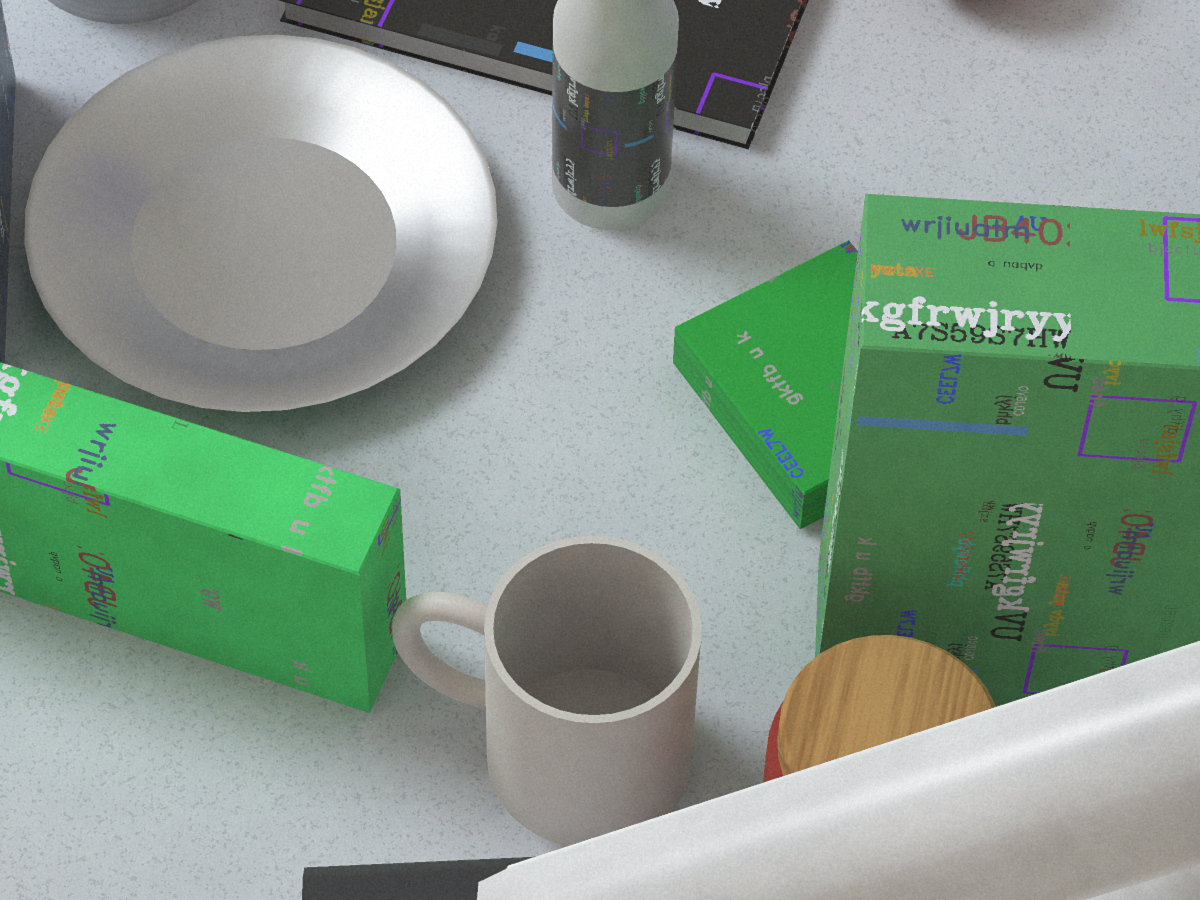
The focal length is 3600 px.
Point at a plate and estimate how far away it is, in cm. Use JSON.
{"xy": [260, 223], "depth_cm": 140.3}
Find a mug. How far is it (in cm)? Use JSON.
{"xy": [576, 659], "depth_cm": 128.8}
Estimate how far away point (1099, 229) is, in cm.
113.5
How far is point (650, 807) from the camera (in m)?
1.249
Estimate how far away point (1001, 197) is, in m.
1.421
